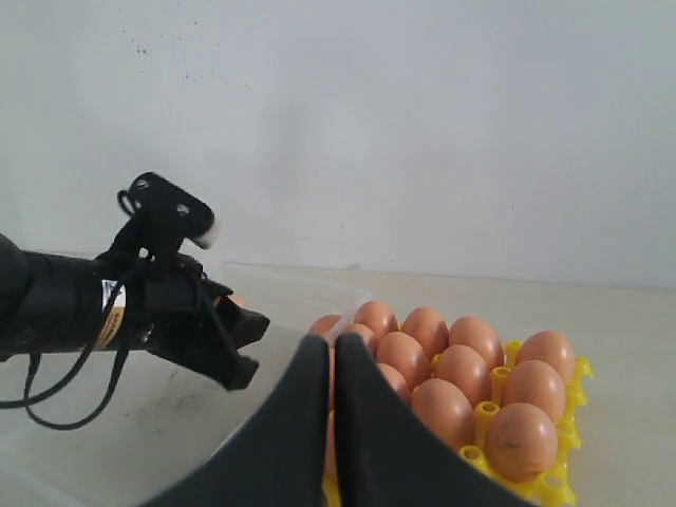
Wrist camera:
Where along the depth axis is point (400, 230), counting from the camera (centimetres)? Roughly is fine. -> 70
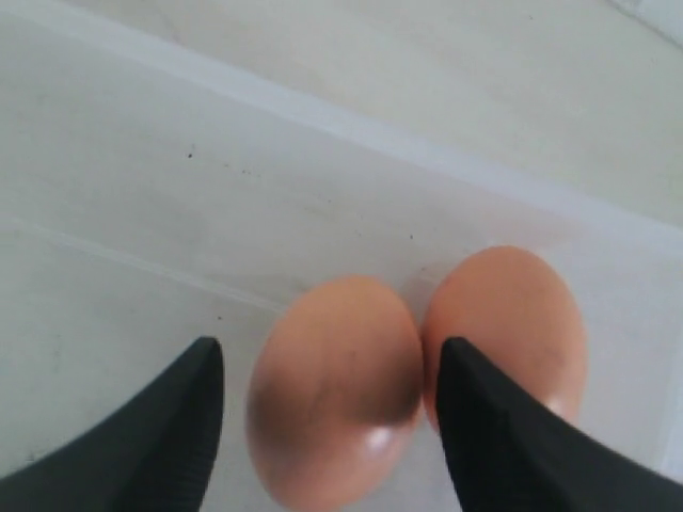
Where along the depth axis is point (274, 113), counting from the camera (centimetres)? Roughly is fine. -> 17
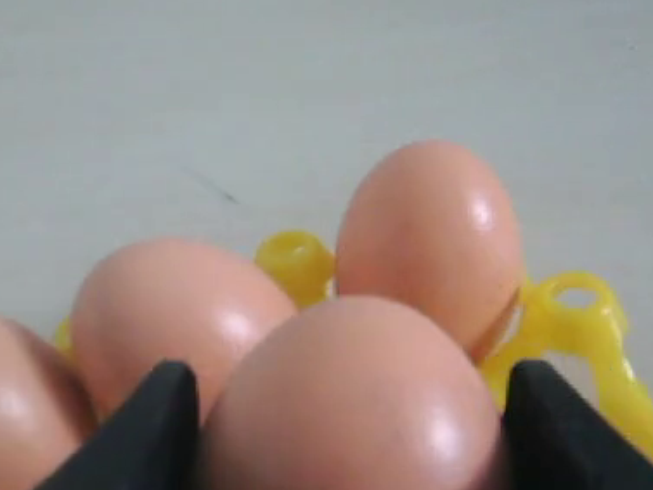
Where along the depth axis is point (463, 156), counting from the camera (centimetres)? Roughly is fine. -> 19
